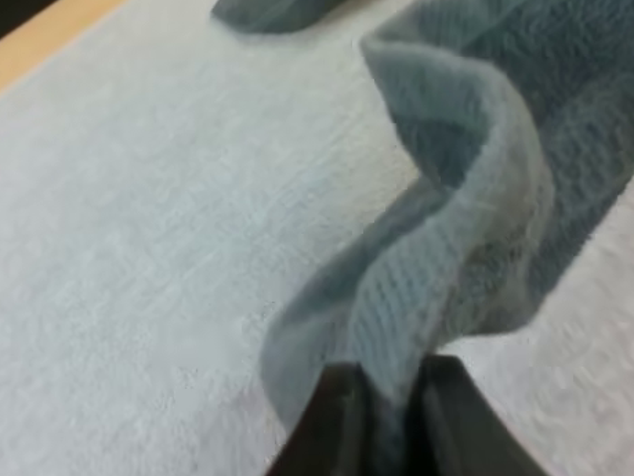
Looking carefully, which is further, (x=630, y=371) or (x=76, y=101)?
(x=76, y=101)

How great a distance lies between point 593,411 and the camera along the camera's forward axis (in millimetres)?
428

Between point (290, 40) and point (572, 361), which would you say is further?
point (290, 40)

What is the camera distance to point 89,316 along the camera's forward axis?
489mm

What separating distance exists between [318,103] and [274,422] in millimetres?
207

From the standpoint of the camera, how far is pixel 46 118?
0.557 metres

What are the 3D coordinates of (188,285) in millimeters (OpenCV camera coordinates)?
(-74, 28, 490)

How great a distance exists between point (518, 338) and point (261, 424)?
0.474 ft

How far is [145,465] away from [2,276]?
5.91 inches

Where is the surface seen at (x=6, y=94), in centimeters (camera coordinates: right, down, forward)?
(-20.6, -9.5, 57.0)

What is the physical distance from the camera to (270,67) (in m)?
0.557

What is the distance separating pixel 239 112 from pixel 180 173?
5.6 centimetres

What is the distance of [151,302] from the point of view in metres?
0.488

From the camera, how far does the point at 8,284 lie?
505mm

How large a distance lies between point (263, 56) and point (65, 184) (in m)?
0.152

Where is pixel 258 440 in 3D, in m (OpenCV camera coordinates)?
(-0.030, 0.106, 0.443)

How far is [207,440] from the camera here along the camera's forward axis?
44.7 cm

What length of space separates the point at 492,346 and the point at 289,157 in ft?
0.562

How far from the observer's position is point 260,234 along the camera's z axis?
50.0cm

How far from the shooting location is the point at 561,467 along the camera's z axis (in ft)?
1.370
